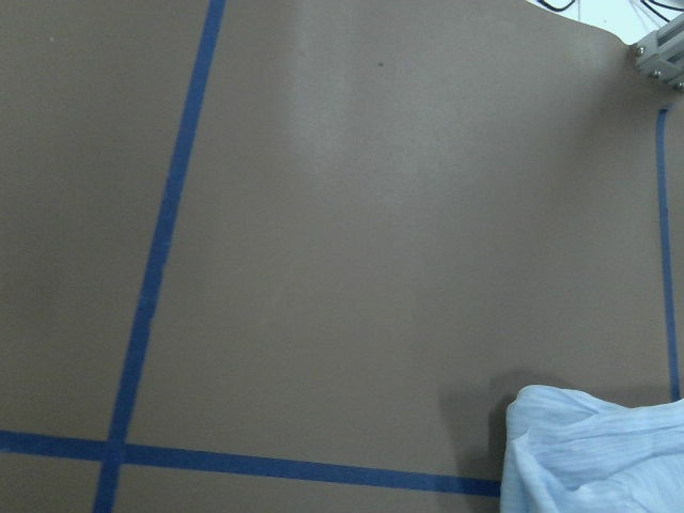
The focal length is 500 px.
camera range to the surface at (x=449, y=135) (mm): 375
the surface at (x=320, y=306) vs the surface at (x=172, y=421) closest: surface at (x=172, y=421)
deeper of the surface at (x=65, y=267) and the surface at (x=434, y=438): surface at (x=434, y=438)
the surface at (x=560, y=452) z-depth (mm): 338
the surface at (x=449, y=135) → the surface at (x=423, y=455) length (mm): 228
